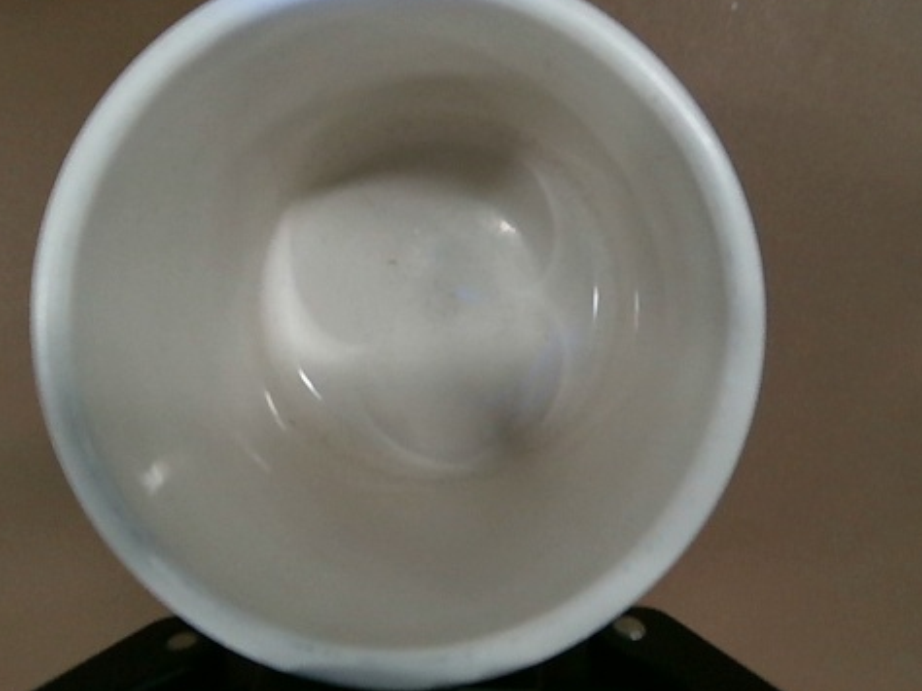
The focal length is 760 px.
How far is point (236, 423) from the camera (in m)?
0.14
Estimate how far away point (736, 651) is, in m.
0.22
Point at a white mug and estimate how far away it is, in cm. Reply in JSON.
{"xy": [399, 300], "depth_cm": 17.9}
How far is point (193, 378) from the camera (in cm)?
13.5
